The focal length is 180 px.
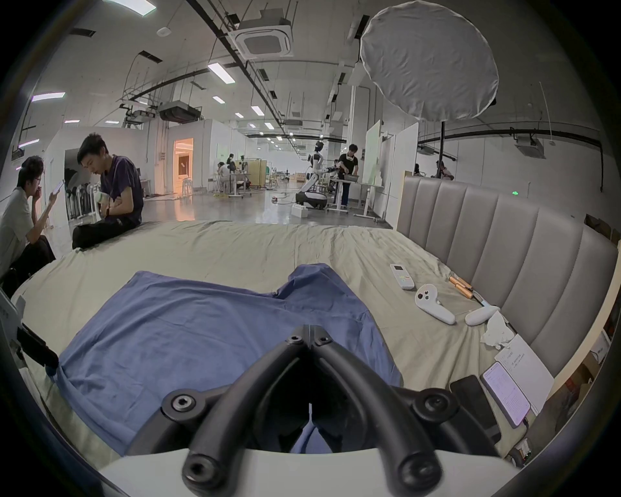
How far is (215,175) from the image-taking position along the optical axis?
5798mm

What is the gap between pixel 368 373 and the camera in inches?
2.40

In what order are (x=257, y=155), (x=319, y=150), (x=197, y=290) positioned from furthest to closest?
(x=257, y=155)
(x=319, y=150)
(x=197, y=290)

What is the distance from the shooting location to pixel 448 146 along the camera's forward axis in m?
6.019

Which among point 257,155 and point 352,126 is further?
point 257,155

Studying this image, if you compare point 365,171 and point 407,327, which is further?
point 365,171

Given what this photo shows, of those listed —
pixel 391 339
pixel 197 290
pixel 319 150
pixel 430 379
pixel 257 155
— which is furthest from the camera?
pixel 257 155

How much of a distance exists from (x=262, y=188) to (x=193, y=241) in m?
6.328

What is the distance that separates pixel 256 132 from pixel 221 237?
7546 millimetres

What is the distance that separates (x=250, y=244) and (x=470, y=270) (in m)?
0.838

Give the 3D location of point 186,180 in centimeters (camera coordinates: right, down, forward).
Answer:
(-431.8, -240.2, 517.8)

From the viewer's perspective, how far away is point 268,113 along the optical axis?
19.782ft

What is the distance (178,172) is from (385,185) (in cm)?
741.6

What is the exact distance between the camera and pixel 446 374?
0.219m

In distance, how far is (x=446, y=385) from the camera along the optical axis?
0.645 ft

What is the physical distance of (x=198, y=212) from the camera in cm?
351.4

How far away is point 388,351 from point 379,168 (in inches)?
152.99

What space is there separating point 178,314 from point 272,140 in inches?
296.15

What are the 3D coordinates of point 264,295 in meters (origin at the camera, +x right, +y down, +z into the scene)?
(-0.107, 0.108, 0.411)

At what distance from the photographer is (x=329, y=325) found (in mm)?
347

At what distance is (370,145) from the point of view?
12.175ft

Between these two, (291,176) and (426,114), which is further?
(291,176)

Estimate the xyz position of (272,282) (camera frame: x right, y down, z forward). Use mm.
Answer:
(-102, 89, 477)
